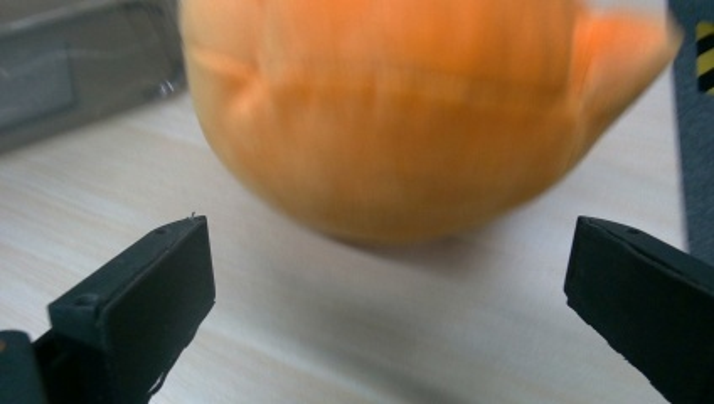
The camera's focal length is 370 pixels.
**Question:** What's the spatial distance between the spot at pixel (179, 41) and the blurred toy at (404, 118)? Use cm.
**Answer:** 22.5 cm.

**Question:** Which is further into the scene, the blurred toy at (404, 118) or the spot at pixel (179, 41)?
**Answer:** The spot at pixel (179, 41).

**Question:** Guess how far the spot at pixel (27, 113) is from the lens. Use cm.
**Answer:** 21.4 cm.

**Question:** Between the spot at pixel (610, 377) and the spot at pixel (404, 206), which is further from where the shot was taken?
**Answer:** The spot at pixel (610, 377).

